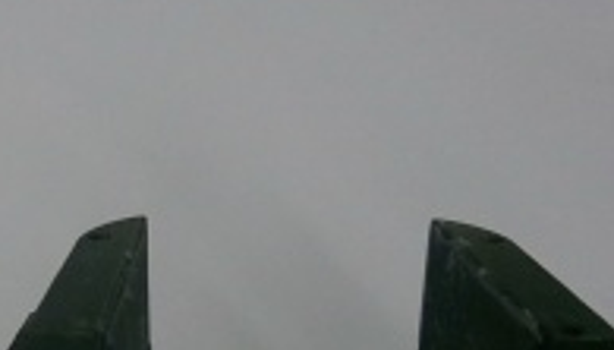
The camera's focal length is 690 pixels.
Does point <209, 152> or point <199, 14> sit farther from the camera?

point <199, 14>

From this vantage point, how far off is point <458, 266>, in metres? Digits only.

0.094

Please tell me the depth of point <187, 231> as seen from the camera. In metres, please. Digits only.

0.221

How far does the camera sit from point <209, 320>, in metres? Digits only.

0.204

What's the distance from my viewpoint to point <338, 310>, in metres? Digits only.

0.213

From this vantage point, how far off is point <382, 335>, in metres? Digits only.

0.210

